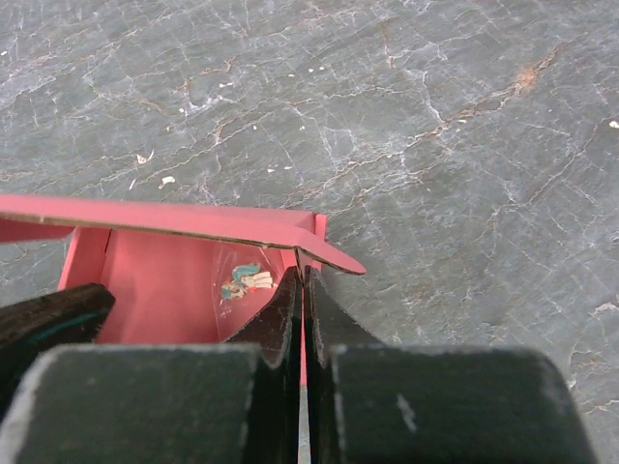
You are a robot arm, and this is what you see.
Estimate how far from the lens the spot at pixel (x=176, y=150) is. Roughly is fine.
0.24 m
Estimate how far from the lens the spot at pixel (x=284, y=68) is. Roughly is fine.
0.25 m
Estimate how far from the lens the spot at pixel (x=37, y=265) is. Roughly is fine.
0.22 m
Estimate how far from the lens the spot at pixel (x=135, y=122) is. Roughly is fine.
0.25 m
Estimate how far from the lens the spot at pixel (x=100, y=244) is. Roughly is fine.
0.21 m
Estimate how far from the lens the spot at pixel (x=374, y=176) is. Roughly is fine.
0.22 m
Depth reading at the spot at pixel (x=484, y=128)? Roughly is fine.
0.22 m
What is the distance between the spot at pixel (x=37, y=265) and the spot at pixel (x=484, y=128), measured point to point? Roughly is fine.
0.28 m
